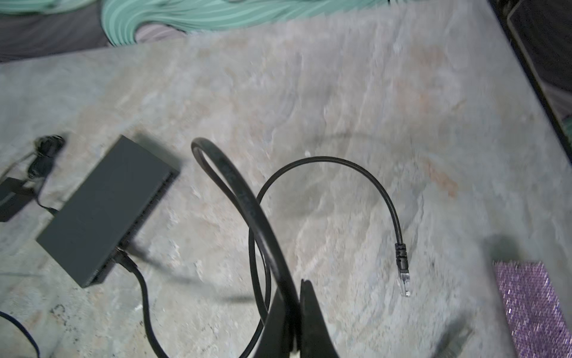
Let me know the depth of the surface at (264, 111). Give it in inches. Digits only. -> 12.2
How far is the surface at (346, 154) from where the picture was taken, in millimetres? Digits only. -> 276
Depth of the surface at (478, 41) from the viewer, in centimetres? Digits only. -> 31.2
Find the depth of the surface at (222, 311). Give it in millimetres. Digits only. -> 233
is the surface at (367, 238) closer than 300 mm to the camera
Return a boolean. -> True
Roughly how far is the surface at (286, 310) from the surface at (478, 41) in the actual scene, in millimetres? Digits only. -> 445
